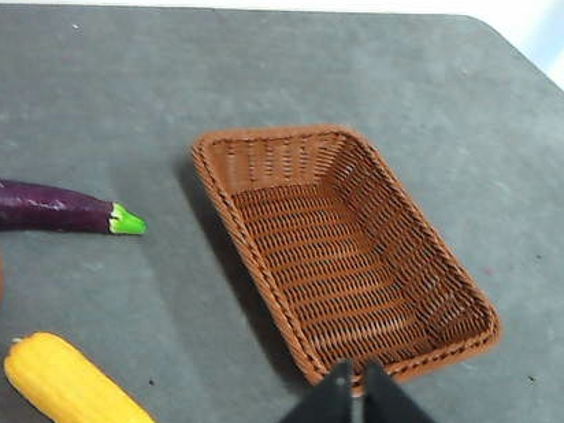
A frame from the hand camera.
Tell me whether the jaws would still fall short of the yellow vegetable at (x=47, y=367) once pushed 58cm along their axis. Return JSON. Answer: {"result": false}
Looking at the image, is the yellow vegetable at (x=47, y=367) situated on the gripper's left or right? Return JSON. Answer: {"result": "left"}
